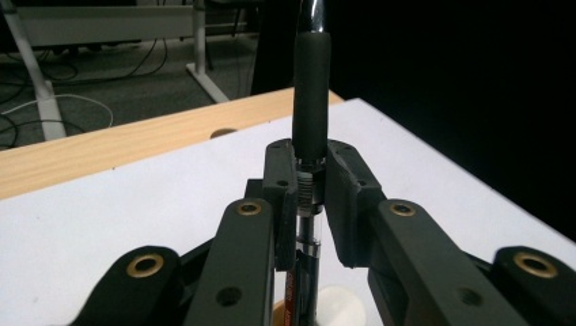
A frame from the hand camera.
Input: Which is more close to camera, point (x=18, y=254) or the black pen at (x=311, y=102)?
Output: black pen at (x=311, y=102)
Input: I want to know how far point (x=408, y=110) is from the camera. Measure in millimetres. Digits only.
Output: 879
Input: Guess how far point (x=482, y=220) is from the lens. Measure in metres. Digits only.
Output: 0.350
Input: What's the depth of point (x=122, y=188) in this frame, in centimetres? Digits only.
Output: 29.1
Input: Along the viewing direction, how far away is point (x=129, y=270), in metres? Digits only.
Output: 0.059
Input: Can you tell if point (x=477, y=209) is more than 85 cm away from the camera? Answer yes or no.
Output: No
